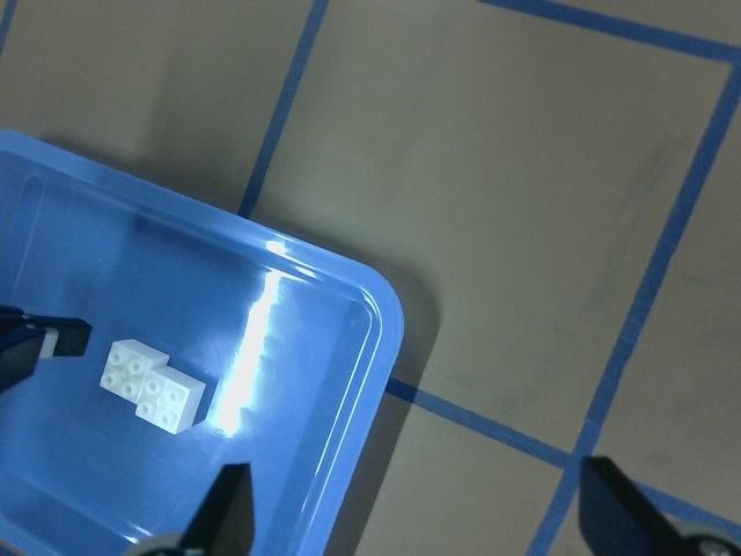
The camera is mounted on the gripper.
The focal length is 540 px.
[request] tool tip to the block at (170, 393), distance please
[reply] Close to 231 millimeters.
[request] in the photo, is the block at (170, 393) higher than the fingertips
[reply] Yes.
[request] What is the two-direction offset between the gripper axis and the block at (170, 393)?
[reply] The gripper should go 141 millimeters to the left and 36 millimeters down.
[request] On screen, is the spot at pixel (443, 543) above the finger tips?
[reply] No.
